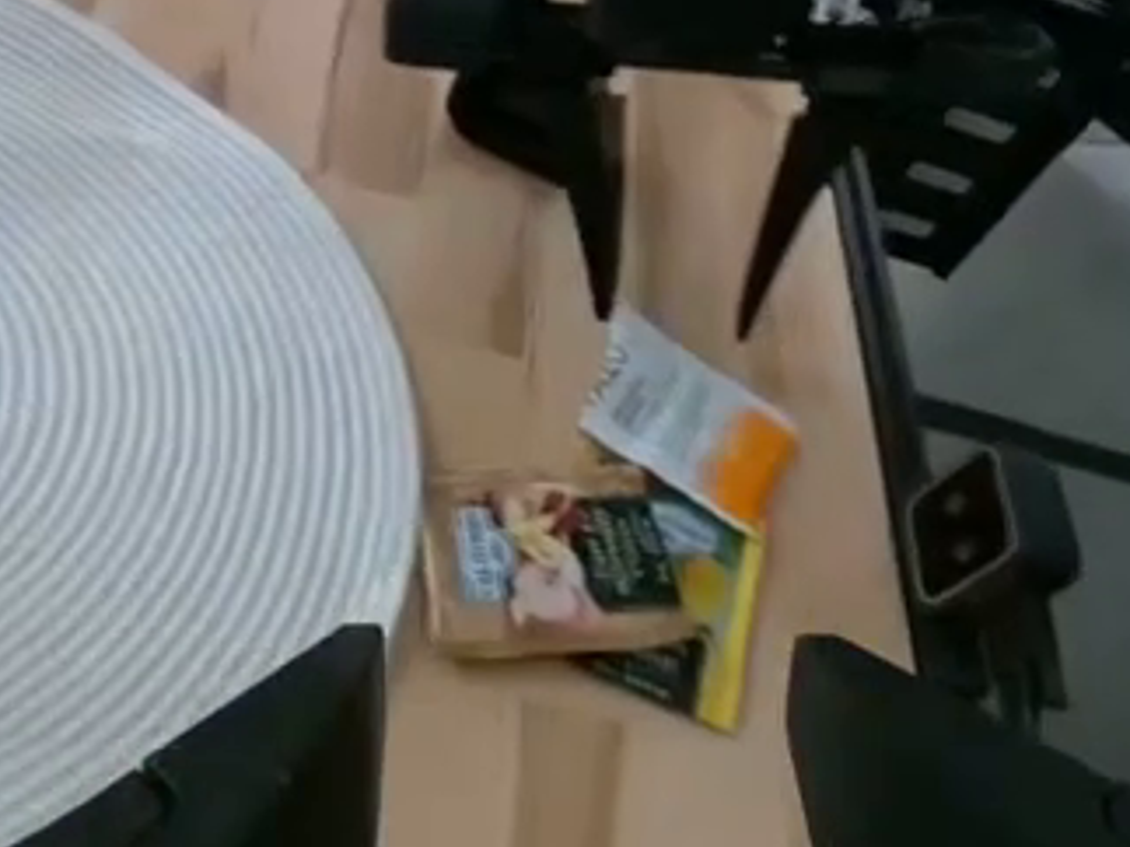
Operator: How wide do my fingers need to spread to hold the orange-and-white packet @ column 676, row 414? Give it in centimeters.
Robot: about 7.0 centimeters
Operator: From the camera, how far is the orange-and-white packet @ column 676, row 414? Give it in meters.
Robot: about 0.390 meters
